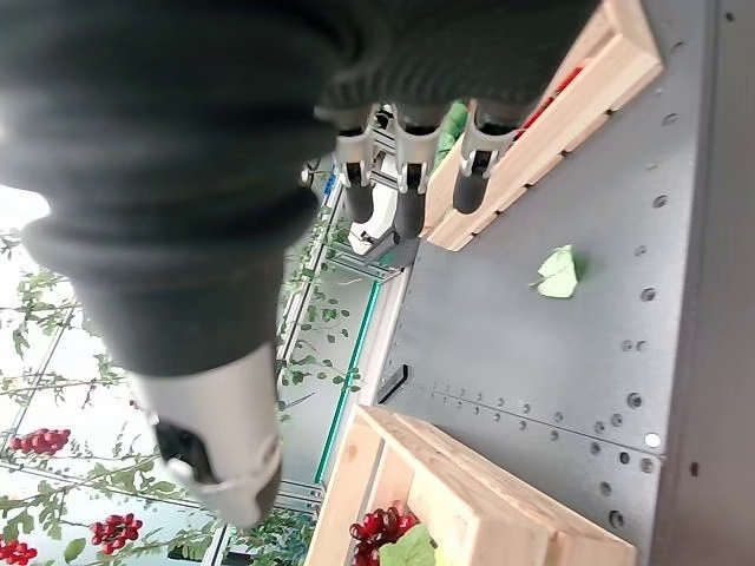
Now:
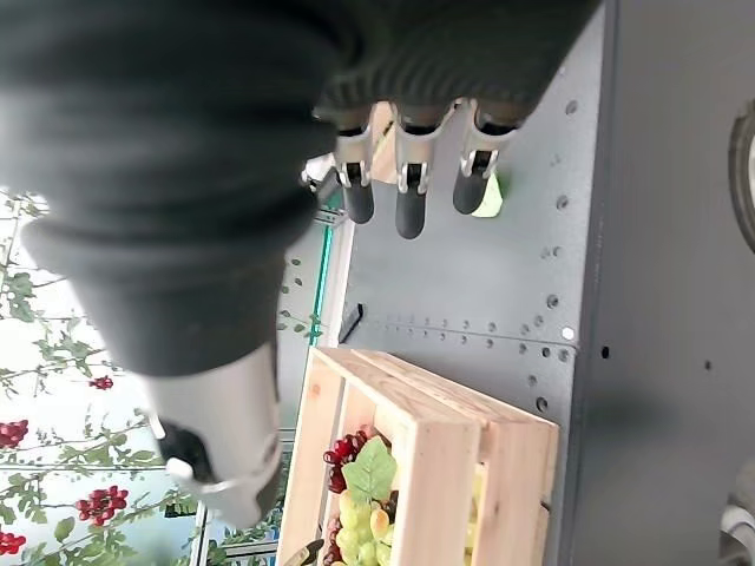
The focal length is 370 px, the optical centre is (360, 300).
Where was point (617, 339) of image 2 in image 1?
[709, 454]
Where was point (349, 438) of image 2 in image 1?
[380, 513]
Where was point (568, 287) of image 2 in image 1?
[653, 387]
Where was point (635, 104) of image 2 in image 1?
[731, 204]
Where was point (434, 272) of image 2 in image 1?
[492, 347]
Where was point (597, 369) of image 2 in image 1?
[685, 488]
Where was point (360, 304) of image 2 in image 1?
[405, 365]
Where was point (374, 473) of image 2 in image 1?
[410, 561]
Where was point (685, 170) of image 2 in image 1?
out of view
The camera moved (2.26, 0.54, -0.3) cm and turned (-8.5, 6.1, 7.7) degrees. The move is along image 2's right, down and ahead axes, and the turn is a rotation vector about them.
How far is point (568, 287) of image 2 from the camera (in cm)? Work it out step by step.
Match in image 1: (653, 387)
Lens distortion: small
Corrected for the turn = (653, 387) rotated by (8.5, -6.1, -7.7) degrees = (595, 293)
Parallax in x = 595 − 568 = 27 px
Pixels from centre = 595 − 360 = 235 px
Depth = (focal length × move right − pixels from centre × move ahead) ÷ parallax = (370 × 2.26 − 235 × (-0.3)) ÷ 27 = (836.2 − (-70.5)) ÷ 27 = 906.7 ÷ 27 = 33.6 cm
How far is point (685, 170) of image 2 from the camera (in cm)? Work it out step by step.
Match in image 1: out of view, so can't triangulate
Depth ≈ 38.3 cm
